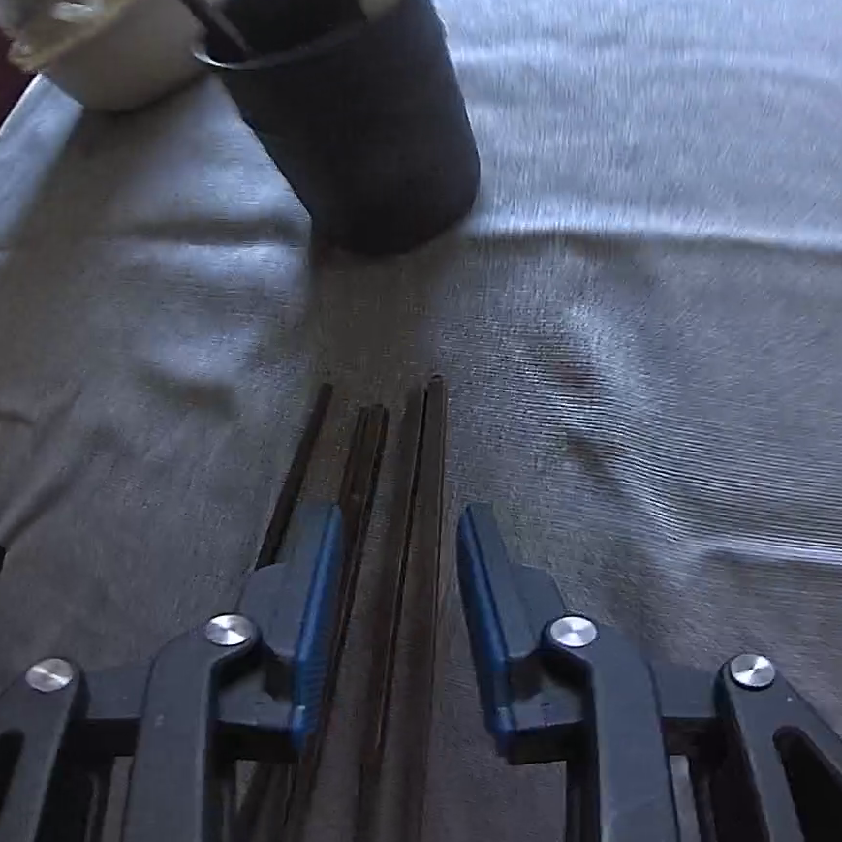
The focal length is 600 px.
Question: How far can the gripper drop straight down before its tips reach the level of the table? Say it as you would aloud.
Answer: two inches

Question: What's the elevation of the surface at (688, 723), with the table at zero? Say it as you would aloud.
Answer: four inches

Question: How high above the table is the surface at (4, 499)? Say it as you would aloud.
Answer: zero inches

